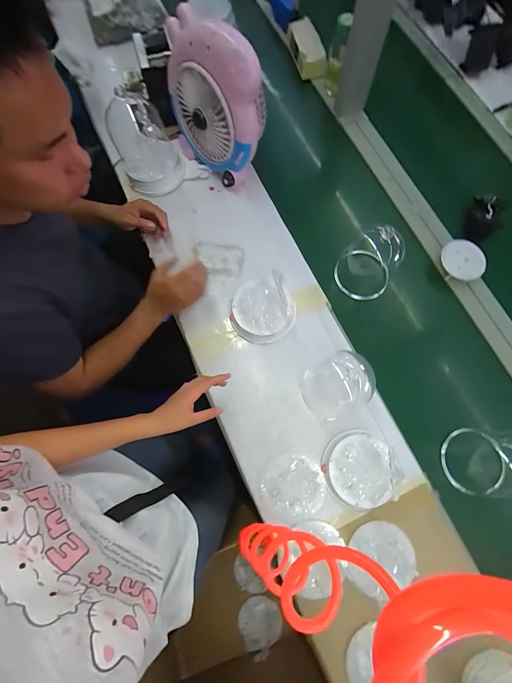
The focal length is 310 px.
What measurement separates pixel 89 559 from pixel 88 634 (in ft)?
0.315

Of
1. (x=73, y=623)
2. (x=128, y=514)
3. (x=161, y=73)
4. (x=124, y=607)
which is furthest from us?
(x=161, y=73)

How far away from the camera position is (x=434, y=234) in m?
0.751

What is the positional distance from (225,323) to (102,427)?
35.2 cm

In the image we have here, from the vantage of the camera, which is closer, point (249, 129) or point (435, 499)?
point (435, 499)

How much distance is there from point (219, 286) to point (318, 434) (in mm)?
407

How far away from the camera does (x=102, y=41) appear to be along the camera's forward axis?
1.125 metres

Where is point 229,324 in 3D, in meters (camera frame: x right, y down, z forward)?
(-0.060, -0.038, 0.729)

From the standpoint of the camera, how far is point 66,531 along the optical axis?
0.317m

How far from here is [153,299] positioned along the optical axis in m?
0.672

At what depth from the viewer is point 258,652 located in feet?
2.653

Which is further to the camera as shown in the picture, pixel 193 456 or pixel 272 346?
pixel 193 456

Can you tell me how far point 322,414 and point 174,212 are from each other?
2.141ft

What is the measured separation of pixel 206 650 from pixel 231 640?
8.0 cm

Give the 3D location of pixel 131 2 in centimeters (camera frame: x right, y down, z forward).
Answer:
(-38.8, -106.1, 104.4)

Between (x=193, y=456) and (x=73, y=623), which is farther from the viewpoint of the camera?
(x=193, y=456)

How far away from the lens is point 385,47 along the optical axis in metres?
0.732

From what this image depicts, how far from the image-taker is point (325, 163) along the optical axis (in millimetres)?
1159

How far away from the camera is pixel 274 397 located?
0.682m

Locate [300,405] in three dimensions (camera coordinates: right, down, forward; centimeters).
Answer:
(9.8, 14.2, 66.8)

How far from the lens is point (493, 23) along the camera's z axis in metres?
0.814

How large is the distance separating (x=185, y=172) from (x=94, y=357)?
0.532 m

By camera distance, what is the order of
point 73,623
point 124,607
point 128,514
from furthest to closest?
point 128,514 → point 124,607 → point 73,623
